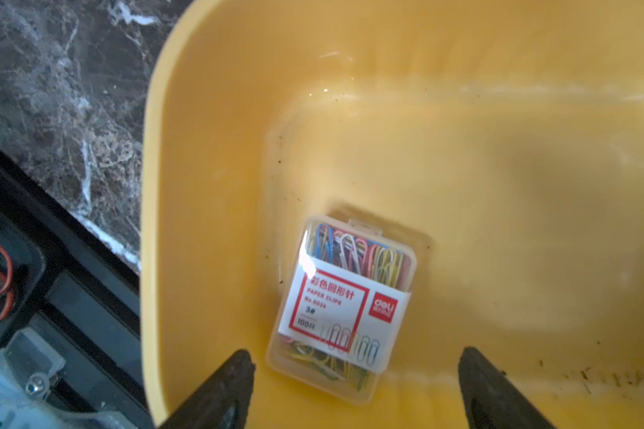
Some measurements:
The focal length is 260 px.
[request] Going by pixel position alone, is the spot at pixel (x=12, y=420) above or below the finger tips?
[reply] Below
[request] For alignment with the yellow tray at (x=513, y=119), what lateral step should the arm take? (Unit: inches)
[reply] Right: 3.0 in
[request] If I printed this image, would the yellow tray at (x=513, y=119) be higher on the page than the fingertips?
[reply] Yes
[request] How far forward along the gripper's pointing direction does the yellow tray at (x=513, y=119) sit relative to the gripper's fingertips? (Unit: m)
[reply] 0.074 m
